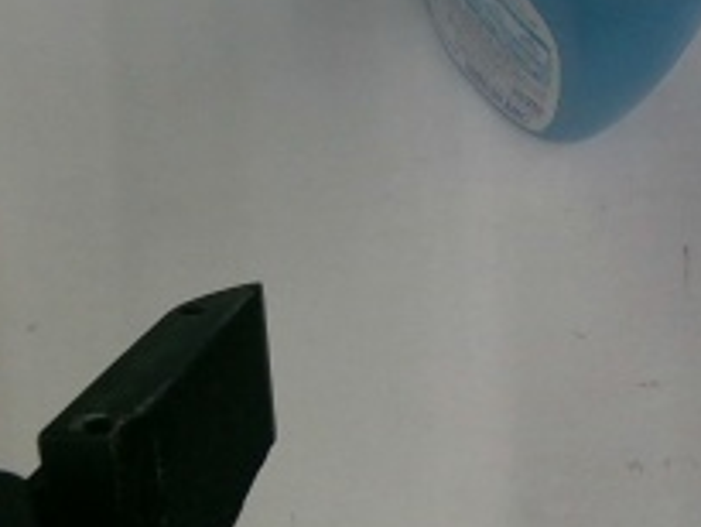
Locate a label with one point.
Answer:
[480, 8]

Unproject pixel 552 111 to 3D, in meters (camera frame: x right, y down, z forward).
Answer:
(0.049, -0.037, 0.178)

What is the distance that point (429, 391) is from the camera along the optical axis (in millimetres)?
239

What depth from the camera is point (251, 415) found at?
0.096m

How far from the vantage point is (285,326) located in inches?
9.76

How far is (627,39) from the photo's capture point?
0.401ft

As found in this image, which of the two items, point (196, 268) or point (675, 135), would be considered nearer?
point (675, 135)

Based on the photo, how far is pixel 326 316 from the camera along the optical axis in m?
0.245

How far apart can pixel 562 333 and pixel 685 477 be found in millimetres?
61

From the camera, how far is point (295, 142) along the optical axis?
247 millimetres

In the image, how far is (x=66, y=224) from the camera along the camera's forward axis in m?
0.262

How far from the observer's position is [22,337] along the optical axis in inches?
10.41

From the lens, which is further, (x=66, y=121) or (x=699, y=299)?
(x=66, y=121)

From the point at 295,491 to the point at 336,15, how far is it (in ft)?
0.508

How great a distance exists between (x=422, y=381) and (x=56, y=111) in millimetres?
149

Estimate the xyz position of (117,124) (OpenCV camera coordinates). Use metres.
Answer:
(-0.074, -0.045, 0.259)
